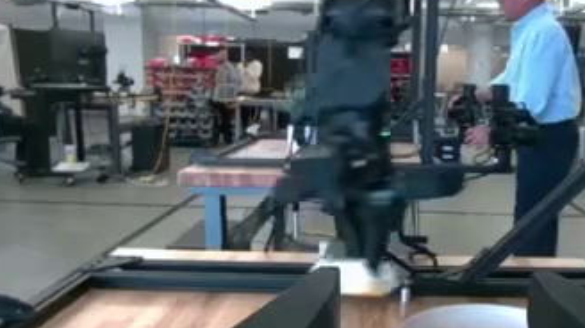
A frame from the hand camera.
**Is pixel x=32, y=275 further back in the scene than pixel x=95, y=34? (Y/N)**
N.

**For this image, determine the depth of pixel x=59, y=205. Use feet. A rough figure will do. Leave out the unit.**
16

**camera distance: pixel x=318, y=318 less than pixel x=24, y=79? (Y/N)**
Y.

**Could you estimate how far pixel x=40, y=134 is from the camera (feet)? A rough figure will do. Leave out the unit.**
17

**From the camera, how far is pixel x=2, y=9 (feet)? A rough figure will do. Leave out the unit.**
18

